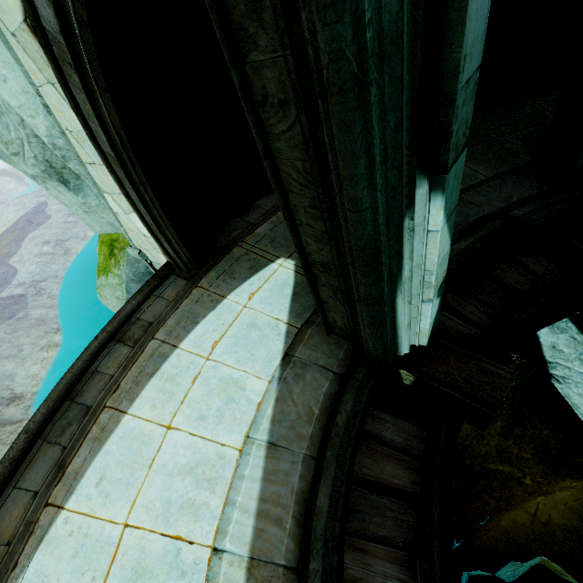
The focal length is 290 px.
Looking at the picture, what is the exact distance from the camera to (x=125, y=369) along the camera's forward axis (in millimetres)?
3893

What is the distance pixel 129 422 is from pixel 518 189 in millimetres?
5777

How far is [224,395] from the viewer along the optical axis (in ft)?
10.6

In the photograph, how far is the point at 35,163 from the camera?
16.0 feet

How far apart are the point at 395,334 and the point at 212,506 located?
2.24 meters

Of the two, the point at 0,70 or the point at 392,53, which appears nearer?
the point at 392,53

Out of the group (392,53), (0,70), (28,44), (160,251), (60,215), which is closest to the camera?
(392,53)

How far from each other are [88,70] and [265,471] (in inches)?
147

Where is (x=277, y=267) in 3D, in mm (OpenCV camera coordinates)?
(-210, -359, 4332)

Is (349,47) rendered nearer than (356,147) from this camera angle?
Yes

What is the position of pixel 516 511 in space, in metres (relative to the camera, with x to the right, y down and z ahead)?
(6.93, 6.79, 8.99)

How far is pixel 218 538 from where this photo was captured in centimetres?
241

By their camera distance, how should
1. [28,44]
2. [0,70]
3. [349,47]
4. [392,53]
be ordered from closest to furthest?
1. [349,47]
2. [392,53]
3. [28,44]
4. [0,70]

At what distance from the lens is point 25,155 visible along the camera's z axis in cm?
477

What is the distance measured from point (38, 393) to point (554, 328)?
3442 centimetres

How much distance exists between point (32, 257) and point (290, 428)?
4915 cm

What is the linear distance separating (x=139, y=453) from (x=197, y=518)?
0.99 metres

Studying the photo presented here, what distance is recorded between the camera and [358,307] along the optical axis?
237 centimetres

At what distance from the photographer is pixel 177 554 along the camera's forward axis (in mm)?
2426

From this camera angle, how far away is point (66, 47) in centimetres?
221

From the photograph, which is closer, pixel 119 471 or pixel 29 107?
pixel 119 471

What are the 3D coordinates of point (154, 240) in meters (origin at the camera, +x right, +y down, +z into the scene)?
(-2.05, -0.77, 4.35)

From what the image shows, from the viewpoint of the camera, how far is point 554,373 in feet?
14.1
